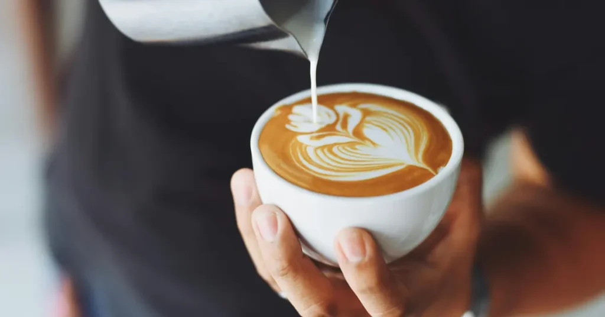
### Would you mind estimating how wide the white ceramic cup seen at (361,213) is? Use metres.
0.091 metres

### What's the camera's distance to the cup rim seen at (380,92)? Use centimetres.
43.2 centimetres

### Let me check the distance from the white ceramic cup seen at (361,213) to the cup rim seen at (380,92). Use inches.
4.4 inches

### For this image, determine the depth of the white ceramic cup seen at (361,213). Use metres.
0.341 metres

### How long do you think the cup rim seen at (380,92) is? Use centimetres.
11.3 centimetres

